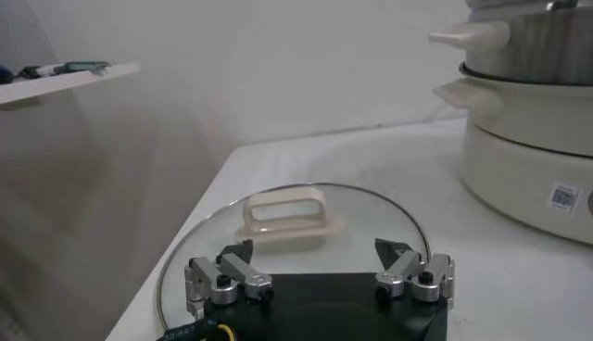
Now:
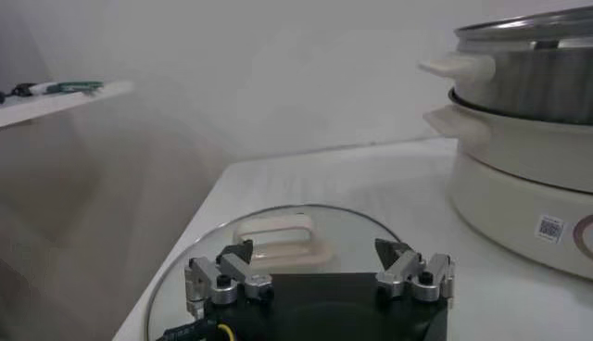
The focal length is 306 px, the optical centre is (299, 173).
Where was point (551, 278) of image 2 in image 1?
[563, 248]
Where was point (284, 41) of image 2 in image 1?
[290, 21]
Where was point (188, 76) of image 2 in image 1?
[193, 58]
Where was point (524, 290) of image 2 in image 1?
[536, 259]
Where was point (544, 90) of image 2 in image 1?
[561, 53]
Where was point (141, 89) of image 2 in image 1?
[146, 72]
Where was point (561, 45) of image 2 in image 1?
[579, 5]
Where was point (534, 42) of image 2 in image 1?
[551, 3]
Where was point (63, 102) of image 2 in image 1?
[71, 80]
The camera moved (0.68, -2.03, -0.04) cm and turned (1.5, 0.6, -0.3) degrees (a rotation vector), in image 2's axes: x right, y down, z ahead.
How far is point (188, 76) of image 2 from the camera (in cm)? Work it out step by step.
In image 1: (193, 58)
Lens distortion: small
With the camera's turn undone = (193, 58) rotated by (-1.5, -0.6, 0.3) degrees = (191, 66)
Shift in y = 66 - 76 = -10 px
Pixels from centre = 66 - 173 = -107 px
Depth = (focal length · move down - pixels from centre · move ahead) / shift = (306 · (-2.03) - (-107) · (-0.04)) / (-10) = (-621.18 - 4.28) / (-10) = -625.46 / (-10) = 62.5 cm
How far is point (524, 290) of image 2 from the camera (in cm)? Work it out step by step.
In image 1: (536, 259)
Lens distortion: small
With the camera's turn undone = (536, 259) rotated by (-1.5, -0.6, 0.3) degrees = (532, 268)
Shift in y = 268 - 290 = -22 px
Pixels from centre = 268 - 173 = 95 px
Depth = (focal length · move down - pixels from centre · move ahead) / shift = (306 · (-2.03) - 95 · (-0.04)) / (-22) = (-621.18 - (-3.8)) / (-22) = -617.38 / (-22) = 28.1 cm
